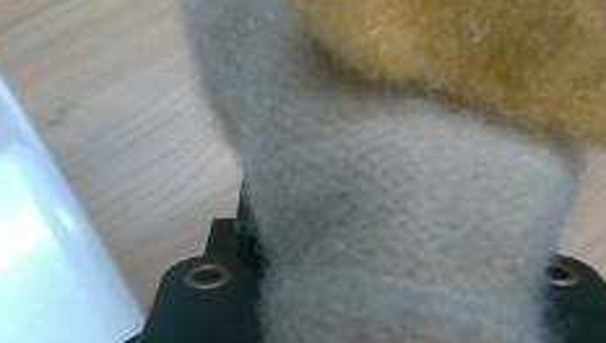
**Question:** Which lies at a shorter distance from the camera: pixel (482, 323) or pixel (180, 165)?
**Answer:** Pixel (482, 323).

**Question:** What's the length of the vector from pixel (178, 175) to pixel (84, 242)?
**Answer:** Around 5.1cm.

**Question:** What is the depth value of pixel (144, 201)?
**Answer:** Around 26.0cm.

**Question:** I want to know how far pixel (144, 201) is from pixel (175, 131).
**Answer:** Around 3.8cm.

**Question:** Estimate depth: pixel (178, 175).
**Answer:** Around 26.7cm.

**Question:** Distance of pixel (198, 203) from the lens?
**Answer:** Around 26.3cm.

